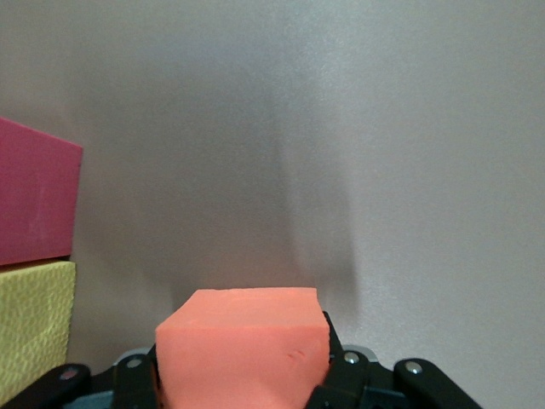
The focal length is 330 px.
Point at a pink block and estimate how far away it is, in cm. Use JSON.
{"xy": [40, 164], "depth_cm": 15.0}
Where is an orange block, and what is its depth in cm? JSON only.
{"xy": [249, 348], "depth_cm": 10.9}
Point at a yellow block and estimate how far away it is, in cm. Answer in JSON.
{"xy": [37, 290], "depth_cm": 15.1}
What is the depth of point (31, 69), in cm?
18.4
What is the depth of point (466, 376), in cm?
16.7
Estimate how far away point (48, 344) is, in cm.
16.2
